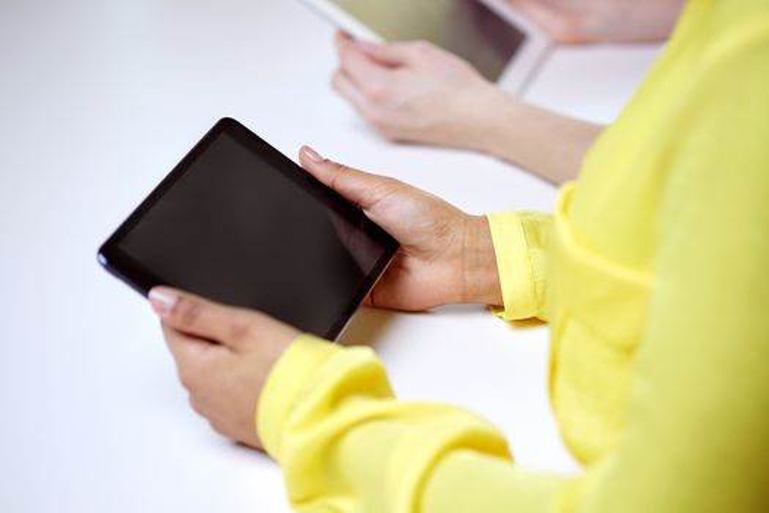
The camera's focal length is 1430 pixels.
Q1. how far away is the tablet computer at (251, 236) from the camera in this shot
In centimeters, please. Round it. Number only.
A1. 92

